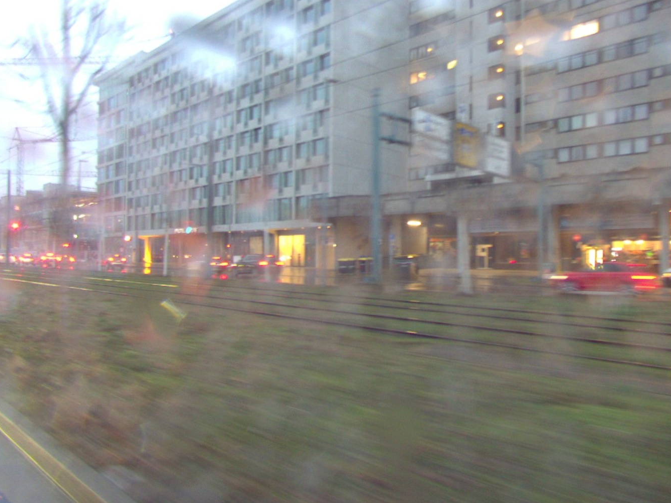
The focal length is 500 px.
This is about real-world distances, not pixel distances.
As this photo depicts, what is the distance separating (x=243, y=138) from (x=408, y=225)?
23.7 meters

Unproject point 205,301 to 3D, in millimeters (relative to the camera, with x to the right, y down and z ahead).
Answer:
(-3654, 1371, 14649)

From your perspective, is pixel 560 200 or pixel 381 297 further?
pixel 560 200

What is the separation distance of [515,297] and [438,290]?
3.46 metres

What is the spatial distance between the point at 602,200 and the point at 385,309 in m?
24.2

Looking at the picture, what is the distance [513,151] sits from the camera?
25378 mm

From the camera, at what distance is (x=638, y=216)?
99.5 ft

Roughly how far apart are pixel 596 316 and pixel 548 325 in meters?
2.48

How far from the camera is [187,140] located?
7195cm

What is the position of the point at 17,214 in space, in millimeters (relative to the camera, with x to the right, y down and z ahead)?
(-31148, -3612, 52106)

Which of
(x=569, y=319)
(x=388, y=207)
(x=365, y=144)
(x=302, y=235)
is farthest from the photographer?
(x=302, y=235)

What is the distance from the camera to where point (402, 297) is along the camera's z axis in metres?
16.4

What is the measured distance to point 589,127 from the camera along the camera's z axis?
1696 inches

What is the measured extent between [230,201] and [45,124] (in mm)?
55942

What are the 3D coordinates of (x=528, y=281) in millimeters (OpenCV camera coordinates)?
(11966, 1840, 30305)

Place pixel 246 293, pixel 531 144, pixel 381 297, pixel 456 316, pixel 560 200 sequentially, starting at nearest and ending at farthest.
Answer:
pixel 456 316 → pixel 381 297 → pixel 246 293 → pixel 560 200 → pixel 531 144

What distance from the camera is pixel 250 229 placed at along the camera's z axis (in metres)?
60.1

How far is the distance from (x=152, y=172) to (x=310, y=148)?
37.0 metres

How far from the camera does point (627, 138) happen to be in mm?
40666

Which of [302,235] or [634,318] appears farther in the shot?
[302,235]

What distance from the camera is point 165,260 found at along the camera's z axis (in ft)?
99.6

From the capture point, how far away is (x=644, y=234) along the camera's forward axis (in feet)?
114

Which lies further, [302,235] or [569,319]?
[302,235]
